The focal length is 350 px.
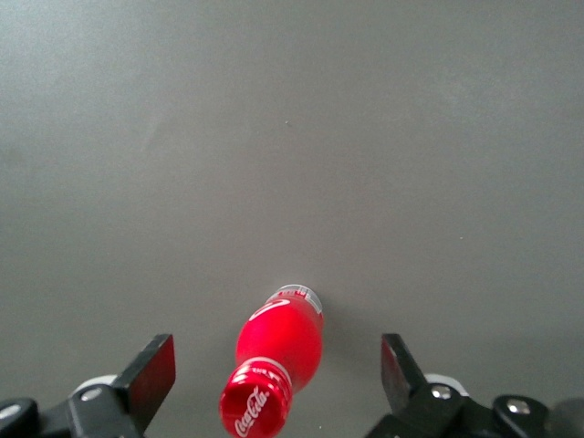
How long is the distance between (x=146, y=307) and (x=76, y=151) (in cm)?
16.8

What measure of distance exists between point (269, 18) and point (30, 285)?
13.66 inches

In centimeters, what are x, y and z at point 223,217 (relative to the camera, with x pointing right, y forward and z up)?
(-6.9, 33.1, 0.2)

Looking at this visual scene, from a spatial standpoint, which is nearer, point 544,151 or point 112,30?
point 544,151

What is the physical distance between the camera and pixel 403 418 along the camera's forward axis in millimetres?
84

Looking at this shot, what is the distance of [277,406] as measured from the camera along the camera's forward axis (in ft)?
0.425

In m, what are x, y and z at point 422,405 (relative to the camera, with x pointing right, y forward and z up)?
(0.033, 0.090, -0.048)

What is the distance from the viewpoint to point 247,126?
1.097 ft

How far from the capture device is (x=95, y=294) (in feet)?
1.092

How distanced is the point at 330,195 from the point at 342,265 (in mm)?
65

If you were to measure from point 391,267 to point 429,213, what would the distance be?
6.1cm

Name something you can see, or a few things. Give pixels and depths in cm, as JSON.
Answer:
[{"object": "bottle", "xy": [275, 364], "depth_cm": 14.5}]

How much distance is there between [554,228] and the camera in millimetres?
314

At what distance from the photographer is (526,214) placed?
0.316 metres

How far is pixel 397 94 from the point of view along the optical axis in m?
0.328

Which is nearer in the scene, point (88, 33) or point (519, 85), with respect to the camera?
point (519, 85)

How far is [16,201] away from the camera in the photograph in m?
0.342
